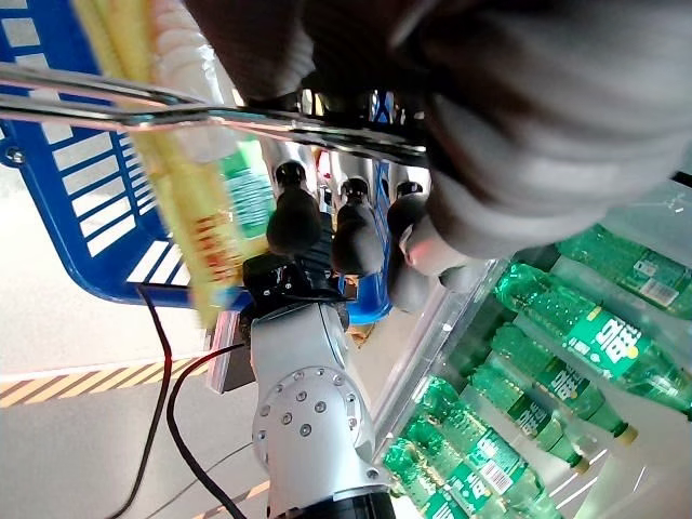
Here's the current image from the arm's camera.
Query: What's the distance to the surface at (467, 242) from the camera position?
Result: The camera is 6.7 cm from the surface at (467, 242).
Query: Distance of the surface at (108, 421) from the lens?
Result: 115.3 cm, roughly.
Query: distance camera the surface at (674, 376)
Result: 30.5 cm, roughly.
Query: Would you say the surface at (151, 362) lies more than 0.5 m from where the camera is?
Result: Yes.
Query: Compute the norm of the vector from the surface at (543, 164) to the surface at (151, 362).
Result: Close to 128.6 cm.
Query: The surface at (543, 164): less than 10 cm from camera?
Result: Yes.
